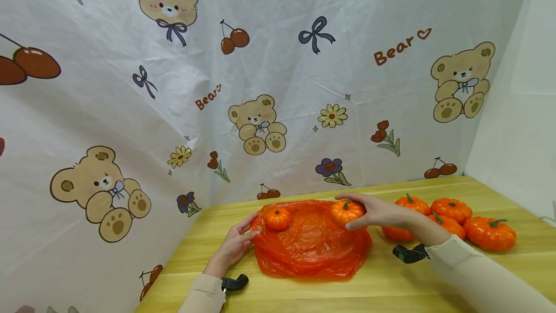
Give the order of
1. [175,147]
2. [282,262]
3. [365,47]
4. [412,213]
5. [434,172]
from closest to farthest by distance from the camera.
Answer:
[412,213] < [282,262] < [365,47] < [175,147] < [434,172]

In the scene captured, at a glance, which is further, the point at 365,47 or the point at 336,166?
the point at 336,166

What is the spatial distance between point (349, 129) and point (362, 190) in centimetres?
24.3

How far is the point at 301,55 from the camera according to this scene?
1.969 ft

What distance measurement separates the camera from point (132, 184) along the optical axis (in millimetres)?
524

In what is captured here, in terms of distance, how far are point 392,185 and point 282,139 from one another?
429 mm

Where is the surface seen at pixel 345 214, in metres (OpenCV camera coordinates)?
(0.159, 0.147, 0.465)

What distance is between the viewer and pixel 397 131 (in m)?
0.656

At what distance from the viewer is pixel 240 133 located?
71.3 cm

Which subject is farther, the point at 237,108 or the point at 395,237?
the point at 237,108

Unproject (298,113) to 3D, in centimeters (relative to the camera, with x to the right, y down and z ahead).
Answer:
(7.5, -15.5, 67.2)

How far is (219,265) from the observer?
19.85 inches

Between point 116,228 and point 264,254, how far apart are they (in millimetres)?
350

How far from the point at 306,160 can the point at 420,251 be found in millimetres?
427

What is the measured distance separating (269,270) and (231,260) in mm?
109

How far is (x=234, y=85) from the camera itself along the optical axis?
2.118ft

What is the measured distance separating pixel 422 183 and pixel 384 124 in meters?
0.264

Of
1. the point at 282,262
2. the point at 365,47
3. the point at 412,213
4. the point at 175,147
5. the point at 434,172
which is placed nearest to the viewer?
the point at 412,213

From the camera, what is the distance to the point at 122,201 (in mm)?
478

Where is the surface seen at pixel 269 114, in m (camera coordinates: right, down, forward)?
(-0.021, -0.156, 0.684)

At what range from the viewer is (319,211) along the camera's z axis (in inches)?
27.22

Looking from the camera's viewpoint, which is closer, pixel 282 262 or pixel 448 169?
pixel 282 262

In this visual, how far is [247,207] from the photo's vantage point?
31.62 inches
